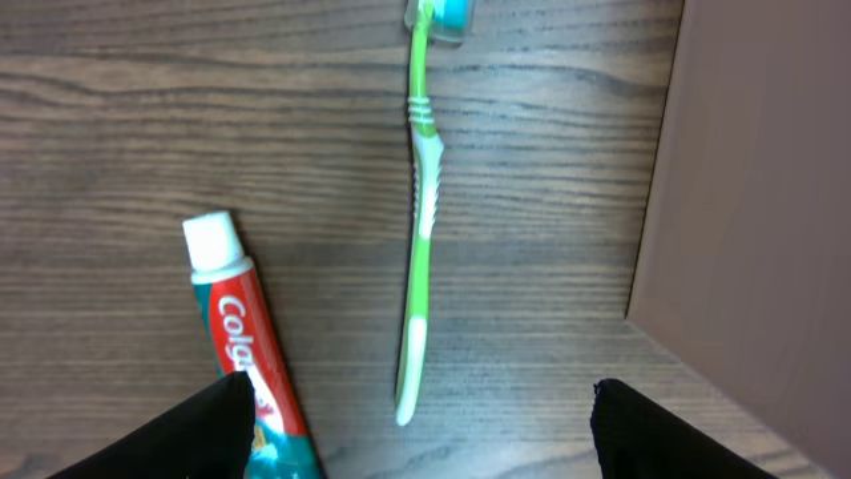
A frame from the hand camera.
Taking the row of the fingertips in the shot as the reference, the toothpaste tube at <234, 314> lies above it.
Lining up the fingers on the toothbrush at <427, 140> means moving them 0.1 centimetres right and 3.5 centimetres up.
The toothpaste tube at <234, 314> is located 9.2 centimetres from the end effector's fingertips.
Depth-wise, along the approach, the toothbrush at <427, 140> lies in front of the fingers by 8.8 centimetres.
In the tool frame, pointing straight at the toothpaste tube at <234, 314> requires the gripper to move down.
